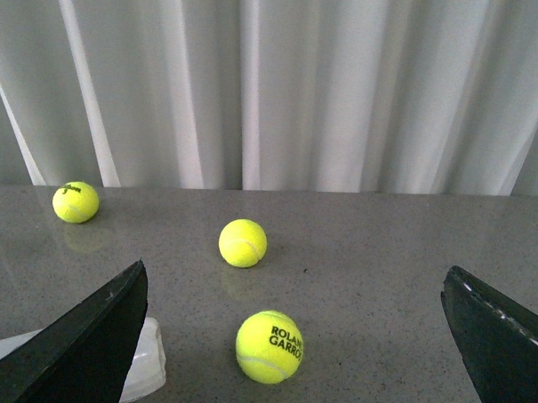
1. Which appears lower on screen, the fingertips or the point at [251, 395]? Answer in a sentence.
In the picture, the point at [251, 395] appears lower than the fingertips.
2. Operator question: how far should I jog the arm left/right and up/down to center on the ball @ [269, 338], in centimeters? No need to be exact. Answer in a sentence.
Move 0 cm to the left and 22 cm down.
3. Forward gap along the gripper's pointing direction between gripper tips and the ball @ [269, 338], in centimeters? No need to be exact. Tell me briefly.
15 cm more.
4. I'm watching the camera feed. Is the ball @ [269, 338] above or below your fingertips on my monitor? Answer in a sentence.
In the shot, the ball @ [269, 338] is below the fingertips.
